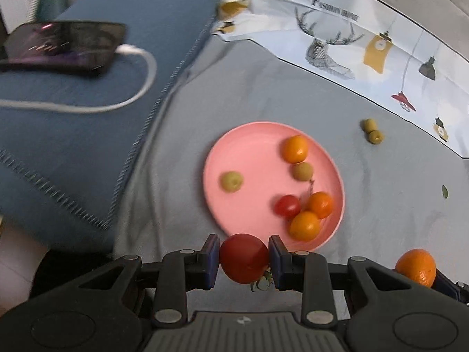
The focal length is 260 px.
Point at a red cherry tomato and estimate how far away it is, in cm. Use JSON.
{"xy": [244, 255], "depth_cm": 13.9}
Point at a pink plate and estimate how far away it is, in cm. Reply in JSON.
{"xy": [249, 150], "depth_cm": 36.7}
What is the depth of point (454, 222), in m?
0.408
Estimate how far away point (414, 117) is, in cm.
51.9
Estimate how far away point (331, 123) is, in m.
0.446
